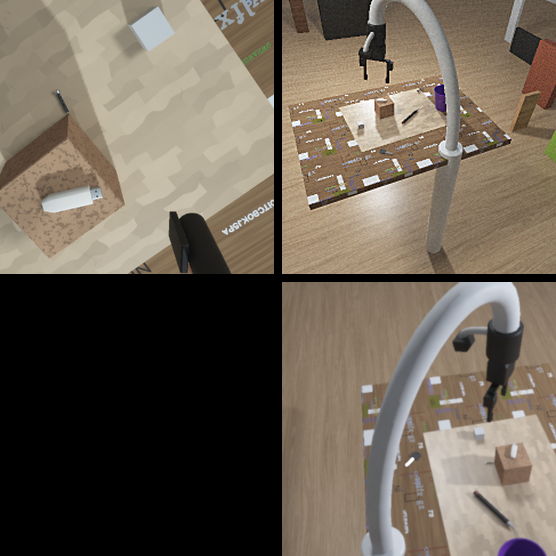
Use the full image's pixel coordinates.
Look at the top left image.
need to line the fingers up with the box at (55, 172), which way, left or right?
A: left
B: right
A: left
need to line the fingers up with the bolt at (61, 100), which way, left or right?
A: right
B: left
B: left
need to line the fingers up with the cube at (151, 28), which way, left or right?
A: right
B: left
A: right
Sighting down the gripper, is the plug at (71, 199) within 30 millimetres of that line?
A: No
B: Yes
A: No
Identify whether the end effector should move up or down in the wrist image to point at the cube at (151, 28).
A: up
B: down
A: up
